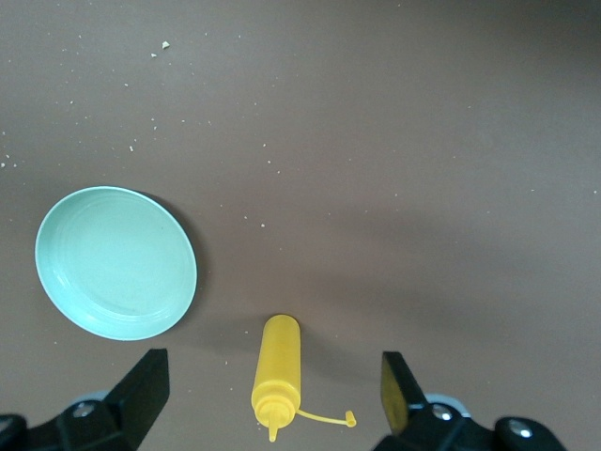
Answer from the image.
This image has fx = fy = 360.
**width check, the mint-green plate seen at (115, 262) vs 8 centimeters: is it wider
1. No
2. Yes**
2

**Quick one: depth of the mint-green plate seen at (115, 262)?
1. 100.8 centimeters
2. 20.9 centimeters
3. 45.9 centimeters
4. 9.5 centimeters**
3

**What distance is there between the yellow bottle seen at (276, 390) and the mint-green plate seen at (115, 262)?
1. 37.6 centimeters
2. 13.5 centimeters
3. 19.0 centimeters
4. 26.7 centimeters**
4

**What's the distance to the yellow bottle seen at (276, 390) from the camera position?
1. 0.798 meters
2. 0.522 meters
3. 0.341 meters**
3

